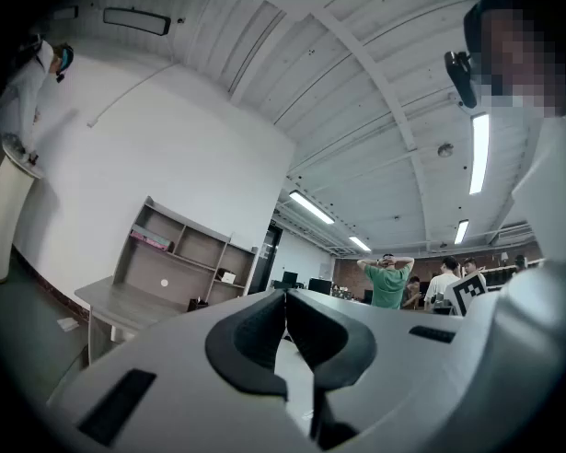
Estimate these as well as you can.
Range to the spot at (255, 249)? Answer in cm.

approximately 111 centimeters

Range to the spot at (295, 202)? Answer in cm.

approximately 328 centimeters

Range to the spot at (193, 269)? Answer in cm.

approximately 89 centimeters

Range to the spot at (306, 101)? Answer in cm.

approximately 127 centimeters

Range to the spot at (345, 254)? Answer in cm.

approximately 559 centimeters

